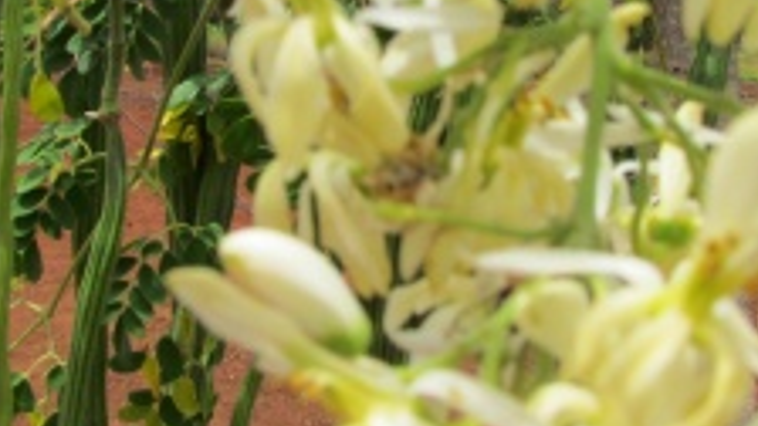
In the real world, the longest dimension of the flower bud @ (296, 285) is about 0.014 meters.
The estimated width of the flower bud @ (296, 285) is 0.006 meters.
